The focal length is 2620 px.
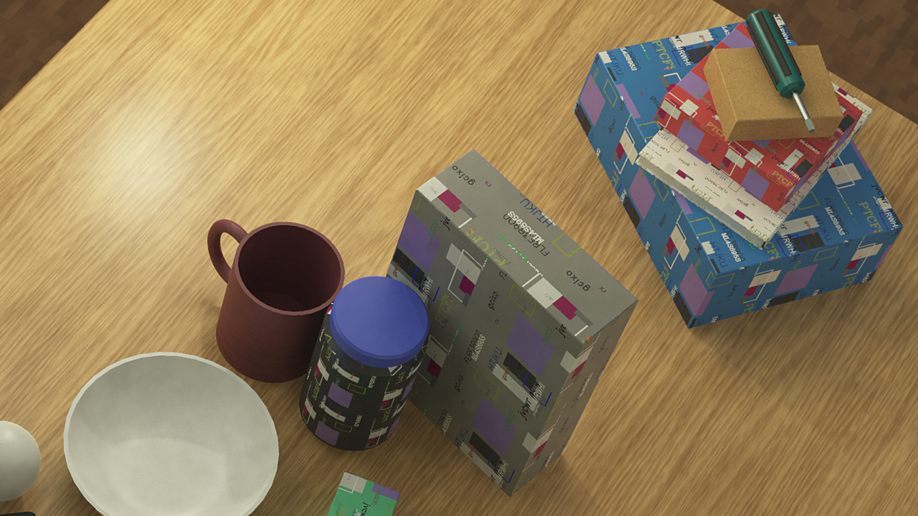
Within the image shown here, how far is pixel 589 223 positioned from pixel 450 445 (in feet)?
0.814

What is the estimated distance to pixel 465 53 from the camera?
7.141 ft

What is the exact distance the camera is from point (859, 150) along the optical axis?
221.0 cm

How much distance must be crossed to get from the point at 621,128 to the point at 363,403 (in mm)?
361

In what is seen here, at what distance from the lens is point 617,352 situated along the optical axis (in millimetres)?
2040

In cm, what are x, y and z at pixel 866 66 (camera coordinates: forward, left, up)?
(332.9, -51.8, 24.4)

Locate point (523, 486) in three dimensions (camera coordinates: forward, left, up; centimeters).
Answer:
(195.4, -4.8, -17.1)

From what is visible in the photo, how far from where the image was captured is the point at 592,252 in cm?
208.9

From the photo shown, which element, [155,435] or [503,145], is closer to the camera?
[155,435]

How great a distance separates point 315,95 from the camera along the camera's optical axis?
211.8 cm

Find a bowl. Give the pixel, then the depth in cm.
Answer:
(170, 439), 190.6 cm

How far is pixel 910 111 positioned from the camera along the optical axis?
10.835 ft

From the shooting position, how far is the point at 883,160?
2.210 metres

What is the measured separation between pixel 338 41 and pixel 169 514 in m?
0.472

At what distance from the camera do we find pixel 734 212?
79.74 inches

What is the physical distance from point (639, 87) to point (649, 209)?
99 mm

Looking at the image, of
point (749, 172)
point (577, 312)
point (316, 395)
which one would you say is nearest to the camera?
point (577, 312)

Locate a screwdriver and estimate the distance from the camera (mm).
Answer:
(777, 59), 2016 mm
